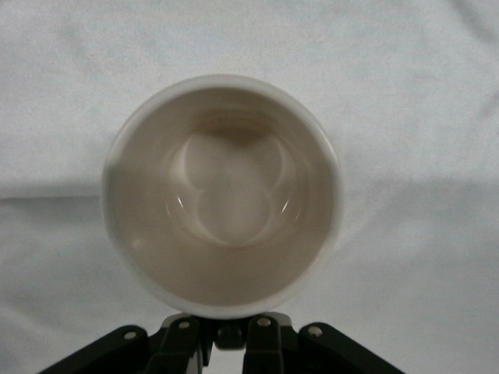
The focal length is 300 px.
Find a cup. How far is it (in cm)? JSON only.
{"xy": [221, 200], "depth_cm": 20.0}
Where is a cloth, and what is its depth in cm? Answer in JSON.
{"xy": [398, 77], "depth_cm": 21.6}
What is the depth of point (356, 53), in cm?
21.4
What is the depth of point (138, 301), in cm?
23.4
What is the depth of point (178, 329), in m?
0.114
